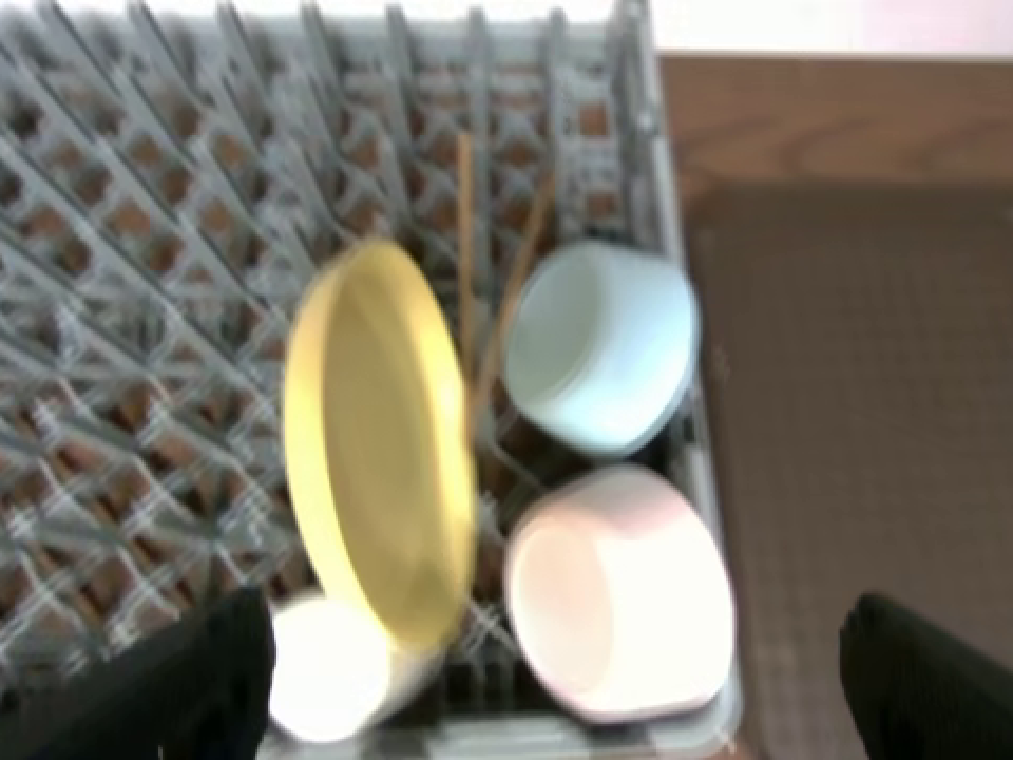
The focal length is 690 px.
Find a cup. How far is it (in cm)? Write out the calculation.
Location: (619, 592)
Edge pixels: (588, 477), (648, 717)
Apparent span = √((648 - 588)² + (717 - 477)²) = 247 px
Actual span ≈ 10.9 cm
Distance from the camera = focal length · actual span / apparent span = 690 · 10.9 / 247 = 30.4 cm
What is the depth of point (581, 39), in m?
0.509
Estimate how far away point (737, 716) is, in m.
0.388
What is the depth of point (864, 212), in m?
0.514
